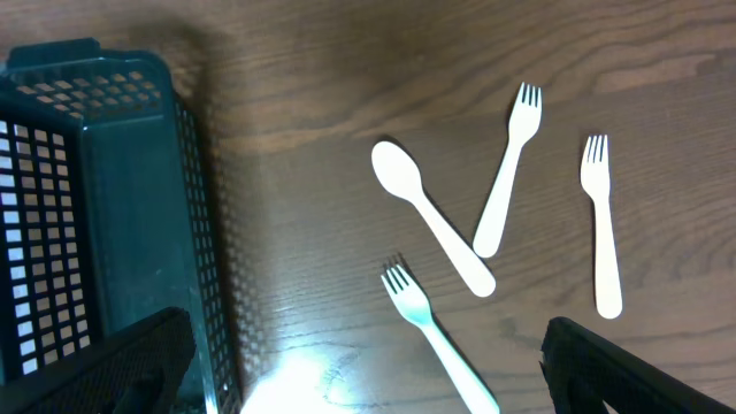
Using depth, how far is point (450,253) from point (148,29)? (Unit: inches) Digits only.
12.8
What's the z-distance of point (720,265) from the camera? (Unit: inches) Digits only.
13.2
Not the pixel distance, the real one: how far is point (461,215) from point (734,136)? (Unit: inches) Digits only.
10.4
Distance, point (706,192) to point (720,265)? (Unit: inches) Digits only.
2.6
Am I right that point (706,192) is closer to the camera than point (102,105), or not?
Nope
